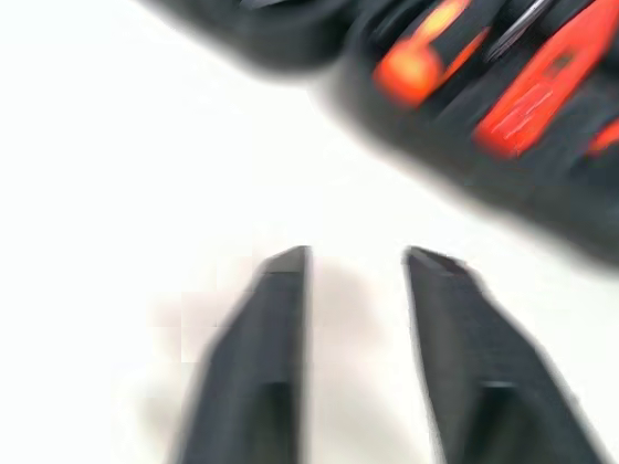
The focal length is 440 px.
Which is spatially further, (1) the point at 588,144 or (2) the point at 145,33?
(2) the point at 145,33

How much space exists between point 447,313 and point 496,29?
0.477ft

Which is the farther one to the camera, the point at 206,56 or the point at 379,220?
the point at 206,56

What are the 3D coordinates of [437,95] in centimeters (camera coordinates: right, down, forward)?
(4.5, -4.8, 15.2)

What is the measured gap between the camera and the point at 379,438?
0.322ft

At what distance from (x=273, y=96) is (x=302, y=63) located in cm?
1.7

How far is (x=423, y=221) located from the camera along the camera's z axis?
145 millimetres

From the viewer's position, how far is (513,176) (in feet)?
0.427

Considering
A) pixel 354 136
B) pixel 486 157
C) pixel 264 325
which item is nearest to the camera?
pixel 264 325

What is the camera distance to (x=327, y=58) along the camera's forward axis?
0.171 meters

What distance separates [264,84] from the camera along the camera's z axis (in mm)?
174

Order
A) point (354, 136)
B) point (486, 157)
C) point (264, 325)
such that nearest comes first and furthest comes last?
point (264, 325) → point (486, 157) → point (354, 136)

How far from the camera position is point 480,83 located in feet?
0.517

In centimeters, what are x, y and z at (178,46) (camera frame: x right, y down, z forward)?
(-5.5, -7.7, 18.4)

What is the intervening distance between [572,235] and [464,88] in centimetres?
6.3

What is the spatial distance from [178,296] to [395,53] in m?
0.111

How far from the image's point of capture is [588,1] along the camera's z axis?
0.174 m

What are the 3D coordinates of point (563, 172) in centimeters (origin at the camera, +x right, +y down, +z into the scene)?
(7.8, -1.8, 13.1)

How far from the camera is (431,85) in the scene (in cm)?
15.2

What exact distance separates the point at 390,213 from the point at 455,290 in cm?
7.3

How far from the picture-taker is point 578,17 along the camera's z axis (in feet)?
0.550

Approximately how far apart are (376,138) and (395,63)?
27 millimetres

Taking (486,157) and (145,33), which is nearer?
(486,157)
